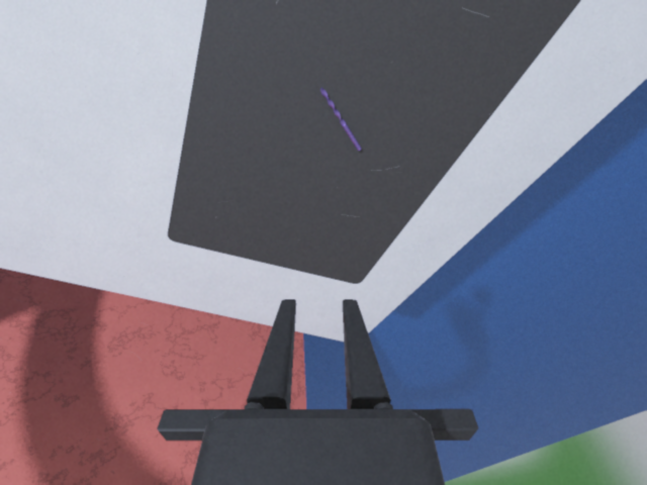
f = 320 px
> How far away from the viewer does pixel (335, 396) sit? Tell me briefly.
The depth is 231.8cm.
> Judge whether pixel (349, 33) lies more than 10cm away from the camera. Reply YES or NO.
YES
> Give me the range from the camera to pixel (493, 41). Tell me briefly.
It's about 23.6cm away.
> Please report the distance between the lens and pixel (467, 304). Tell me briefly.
Maybe 165.7cm.
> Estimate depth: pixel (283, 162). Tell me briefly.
Pixel (283, 162) sits about 28.8cm away.
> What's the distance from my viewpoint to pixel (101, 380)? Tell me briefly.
The depth is 49.3cm.
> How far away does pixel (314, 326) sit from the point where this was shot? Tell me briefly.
About 47.4cm.
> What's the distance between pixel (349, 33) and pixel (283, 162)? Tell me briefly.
Looks like 11.1cm.
